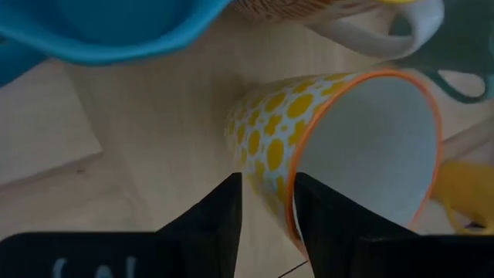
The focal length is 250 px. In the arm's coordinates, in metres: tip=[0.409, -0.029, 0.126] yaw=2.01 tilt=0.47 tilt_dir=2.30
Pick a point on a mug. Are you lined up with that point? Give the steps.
Mug: at (342, 127)
Where the gripper would land: (269, 182)
Gap right in the picture ≈ 0.052 m
Gap up in the picture ≈ 0.020 m
Picture right, in the arm's axes = (cos(yaw), sin(yaw)) = (cos(2.01), sin(2.01)) = (-0.425, 0.905)
Picture up, in the arm's axes = (-sin(yaw), cos(yaw)) = (-0.905, -0.425)
Move = gap right × picture right + gap up × picture up = 0.052 × (-0.425, 0.905) + 0.020 × (-0.905, -0.425) = (-0.040, 0.039) m
New position = tip + move = (0.409, -0.029) + (-0.040, 0.039) = (0.369, 0.010) m
Length of the move = √((-0.040)² + 0.039²) = 0.056 m
Lined up (within 0.02 m)? 0.056 ≥ 0.02, so no
